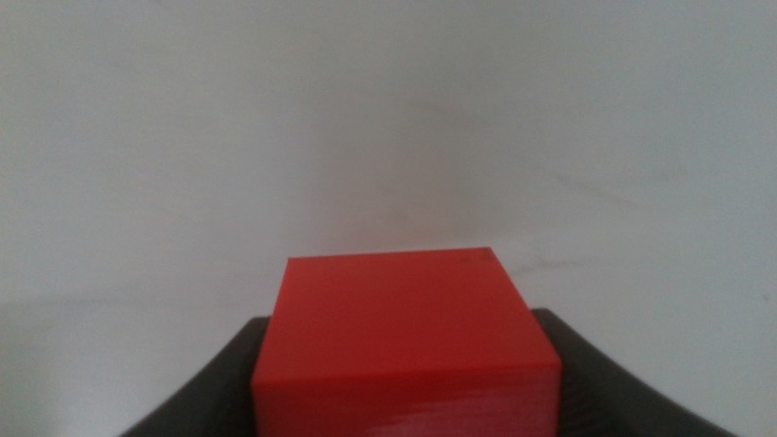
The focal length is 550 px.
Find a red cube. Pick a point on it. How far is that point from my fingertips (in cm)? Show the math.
Where the fingertips would meet: pixel (406, 362), depth ≈ 11.9 cm
Red cube: pixel (408, 352), depth ≈ 9.8 cm
Ahead = object depth - fingertip depth = 9.8 - 11.9 = -2.1 cm
Right of the fingertips ≈ 0.0 cm
Down from the fingertips ≈ -0.7 cm
Distance = √(ahead² + right² + down²) = √((-2.1)² + 0.0² + (-0.7)²) = 2.2 cm
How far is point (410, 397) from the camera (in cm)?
9.2
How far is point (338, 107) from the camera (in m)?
0.162
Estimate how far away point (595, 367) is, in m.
0.090
